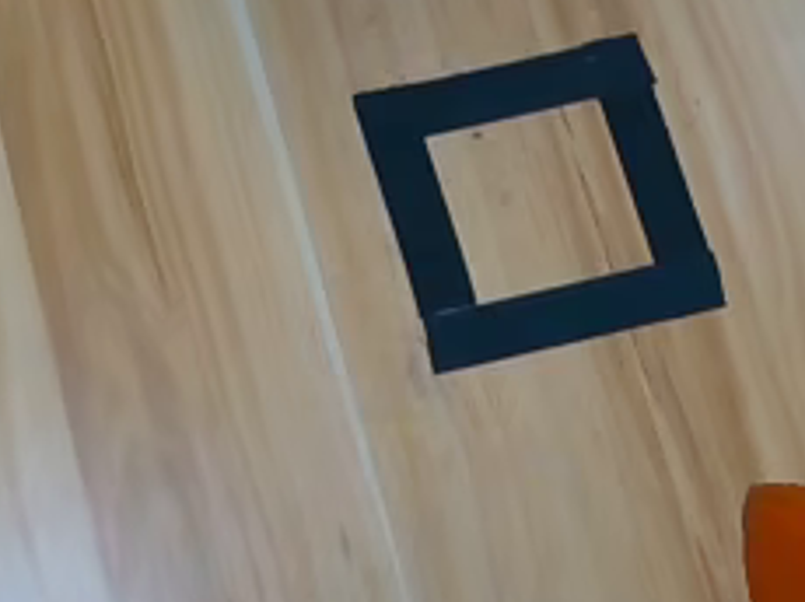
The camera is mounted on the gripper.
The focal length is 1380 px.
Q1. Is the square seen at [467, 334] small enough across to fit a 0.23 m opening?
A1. Yes.

